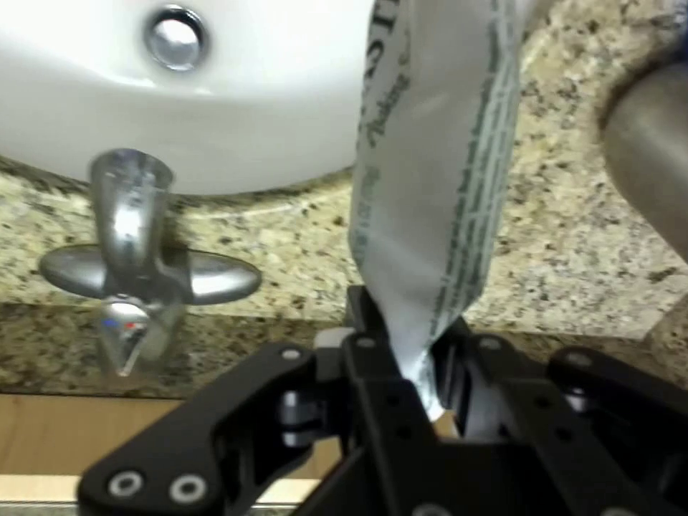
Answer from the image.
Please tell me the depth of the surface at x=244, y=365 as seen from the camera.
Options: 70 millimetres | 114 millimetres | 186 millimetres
114 millimetres
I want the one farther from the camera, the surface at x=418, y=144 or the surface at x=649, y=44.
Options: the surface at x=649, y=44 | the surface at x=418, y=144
the surface at x=649, y=44
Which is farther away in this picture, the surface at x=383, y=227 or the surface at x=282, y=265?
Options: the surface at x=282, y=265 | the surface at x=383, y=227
the surface at x=282, y=265
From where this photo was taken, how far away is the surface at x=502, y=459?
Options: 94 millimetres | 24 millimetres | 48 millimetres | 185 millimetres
94 millimetres
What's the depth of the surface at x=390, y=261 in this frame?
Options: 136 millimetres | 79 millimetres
136 millimetres
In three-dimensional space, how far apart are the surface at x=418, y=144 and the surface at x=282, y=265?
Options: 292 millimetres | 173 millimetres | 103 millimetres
292 millimetres
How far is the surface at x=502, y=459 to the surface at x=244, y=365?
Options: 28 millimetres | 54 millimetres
54 millimetres
